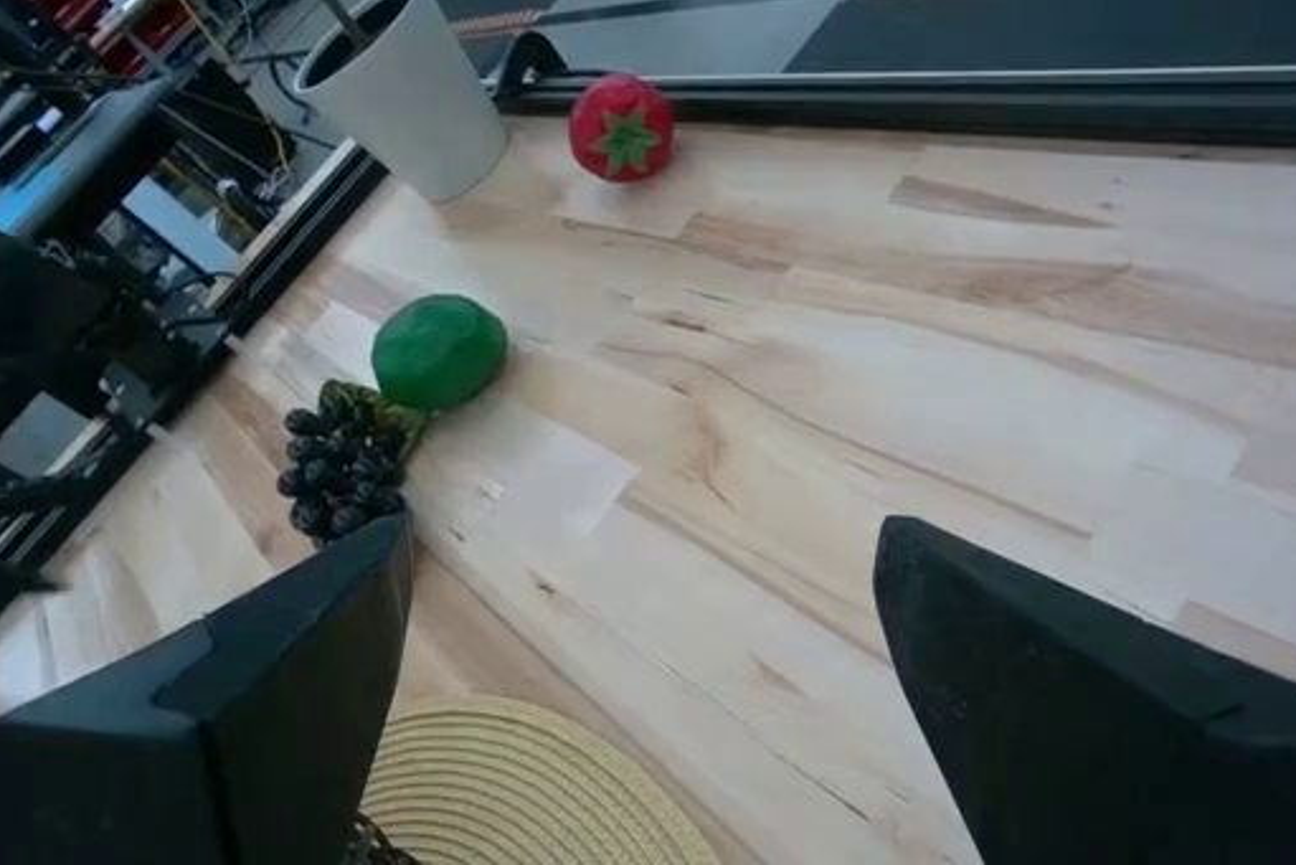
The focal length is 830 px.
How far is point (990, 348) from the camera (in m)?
0.333
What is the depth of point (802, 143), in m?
0.479
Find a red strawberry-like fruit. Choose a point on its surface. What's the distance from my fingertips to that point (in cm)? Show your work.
Where the fingertips would meet: at (651, 557), depth: about 10.9 cm
Red strawberry-like fruit: at (620, 128), depth: about 50.7 cm
Ahead = object depth - fingertip depth = 50.7 - 10.9 = 39.8 cm
Right of the fingertips: about 2.0 cm
Down from the fingertips: about -19.6 cm
Straight-line distance = sqrt(ahead^2 + right^2 + down^2) = sqrt(39.8^2 + 2.0^2 + (-19.6)^2) = 44.4 cm
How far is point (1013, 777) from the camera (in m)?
0.078
